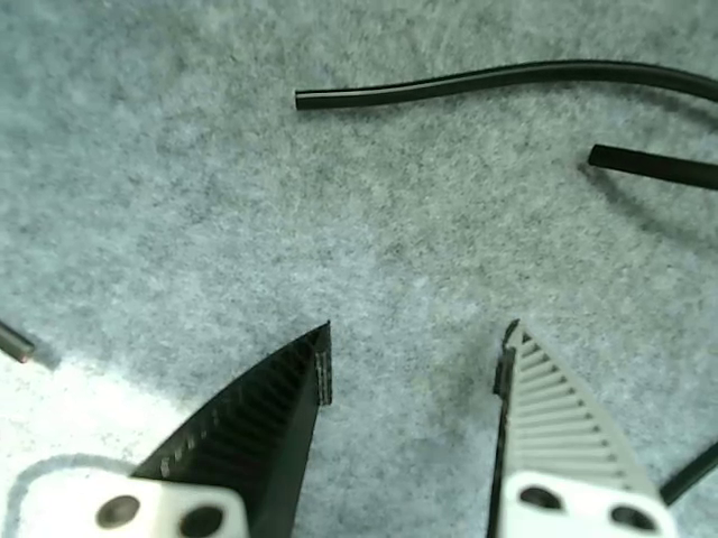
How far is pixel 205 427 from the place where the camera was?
3.64 inches

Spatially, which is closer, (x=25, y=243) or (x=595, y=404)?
(x=595, y=404)

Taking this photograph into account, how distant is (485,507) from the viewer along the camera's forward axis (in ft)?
0.487

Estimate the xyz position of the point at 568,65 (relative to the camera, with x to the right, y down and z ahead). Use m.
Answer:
(0.047, -0.046, 0.115)

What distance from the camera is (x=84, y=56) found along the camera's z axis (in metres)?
0.110

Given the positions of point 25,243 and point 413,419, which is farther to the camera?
point 413,419

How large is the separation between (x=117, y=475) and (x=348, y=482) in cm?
6.1

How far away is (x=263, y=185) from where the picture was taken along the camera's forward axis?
0.120 m

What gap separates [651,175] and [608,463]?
0.224 feet

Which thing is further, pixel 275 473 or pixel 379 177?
pixel 379 177

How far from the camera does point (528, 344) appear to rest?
11.4 centimetres

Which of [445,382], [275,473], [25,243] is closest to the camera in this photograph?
[275,473]

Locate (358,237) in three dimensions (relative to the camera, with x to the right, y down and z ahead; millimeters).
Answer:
(0, -8, 126)

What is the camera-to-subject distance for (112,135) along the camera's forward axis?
0.374 ft

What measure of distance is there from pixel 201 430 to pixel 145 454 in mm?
53

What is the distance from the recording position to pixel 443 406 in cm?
13.9

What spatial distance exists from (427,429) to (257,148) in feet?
0.286

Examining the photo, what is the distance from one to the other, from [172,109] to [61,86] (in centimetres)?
2.4

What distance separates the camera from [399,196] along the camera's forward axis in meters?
0.125

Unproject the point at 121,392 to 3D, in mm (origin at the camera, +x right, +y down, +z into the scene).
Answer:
(-59, 31, 128)

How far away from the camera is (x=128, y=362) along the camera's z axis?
0.126 m

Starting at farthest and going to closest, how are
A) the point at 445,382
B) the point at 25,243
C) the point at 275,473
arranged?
1. the point at 445,382
2. the point at 25,243
3. the point at 275,473

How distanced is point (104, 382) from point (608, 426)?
0.113 m
